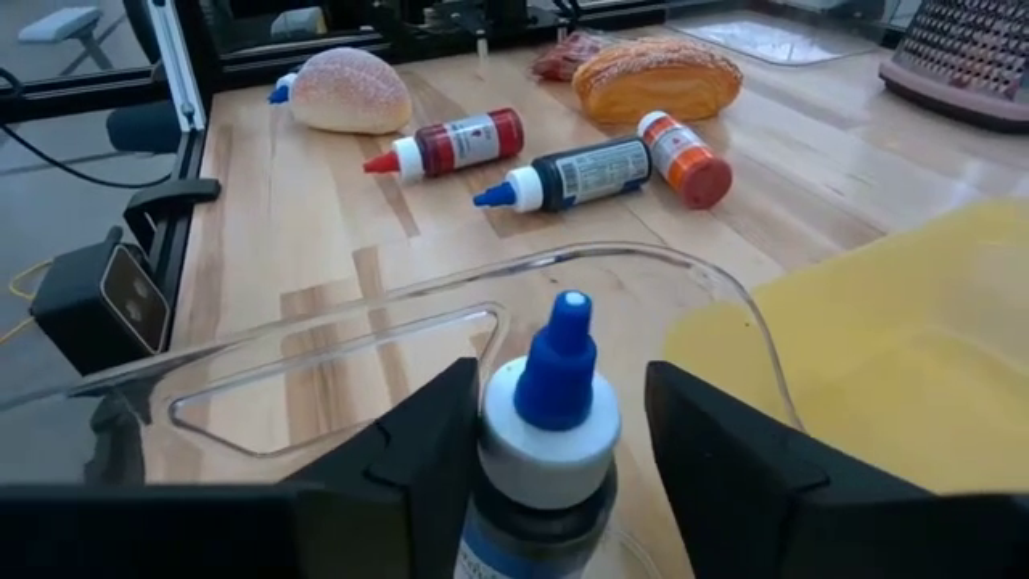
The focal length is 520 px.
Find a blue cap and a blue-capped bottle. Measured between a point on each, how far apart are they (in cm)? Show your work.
Blue cap: at (555, 383), depth ≈ 8.6 cm
Blue-capped bottle: at (544, 489), depth ≈ 9.0 cm
Difference across the image ≈ 1.9 cm
Depth difference = 9.0 - 8.6 = 0.4 cm
Distance = sqrt(difference across the image^2 + depth difference^2) = sqrt(1.9^2 + 0.4^2) = 1.9 cm
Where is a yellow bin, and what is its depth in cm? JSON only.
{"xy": [897, 320], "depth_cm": 24.0}
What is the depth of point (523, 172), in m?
0.33
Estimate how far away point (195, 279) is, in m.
0.30
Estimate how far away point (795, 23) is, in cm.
67.6
